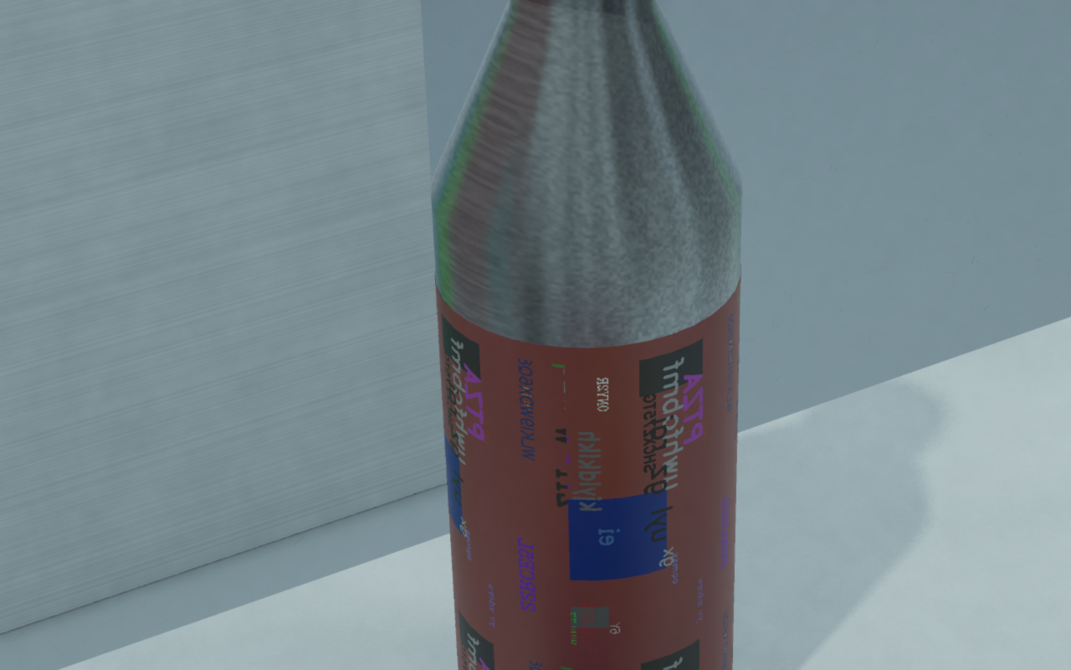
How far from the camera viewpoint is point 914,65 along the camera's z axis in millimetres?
2488

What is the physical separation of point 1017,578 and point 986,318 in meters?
1.527

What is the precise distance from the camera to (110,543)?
1680 mm

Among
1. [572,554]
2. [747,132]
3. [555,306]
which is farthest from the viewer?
[747,132]

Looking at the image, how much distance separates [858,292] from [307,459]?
59.0 cm

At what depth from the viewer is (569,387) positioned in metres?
0.410

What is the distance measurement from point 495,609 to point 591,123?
0.106 metres

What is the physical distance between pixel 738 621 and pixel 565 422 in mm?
117

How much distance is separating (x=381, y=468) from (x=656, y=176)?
1394mm

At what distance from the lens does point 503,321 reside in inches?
16.05

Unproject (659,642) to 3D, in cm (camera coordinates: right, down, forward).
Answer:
(2.4, 6.0, 44.3)

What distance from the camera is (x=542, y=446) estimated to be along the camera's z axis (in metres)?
0.418

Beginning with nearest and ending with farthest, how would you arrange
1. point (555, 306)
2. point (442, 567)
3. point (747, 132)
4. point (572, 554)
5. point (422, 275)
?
point (555, 306) → point (572, 554) → point (442, 567) → point (422, 275) → point (747, 132)

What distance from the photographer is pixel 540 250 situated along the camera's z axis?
39.7 centimetres

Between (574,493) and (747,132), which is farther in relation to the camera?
(747,132)

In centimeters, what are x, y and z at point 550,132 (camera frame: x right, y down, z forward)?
(0.3, -3.5, 39.4)

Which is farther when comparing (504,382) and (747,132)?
(747,132)

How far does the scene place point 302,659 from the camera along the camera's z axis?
0.505m

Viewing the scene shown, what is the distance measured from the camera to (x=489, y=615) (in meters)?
0.447

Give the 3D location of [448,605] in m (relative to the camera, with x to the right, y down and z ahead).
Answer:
(-0.020, 0.062, 0.521)

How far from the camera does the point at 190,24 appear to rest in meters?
1.523

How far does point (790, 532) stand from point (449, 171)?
0.556 ft

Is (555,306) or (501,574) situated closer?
(555,306)
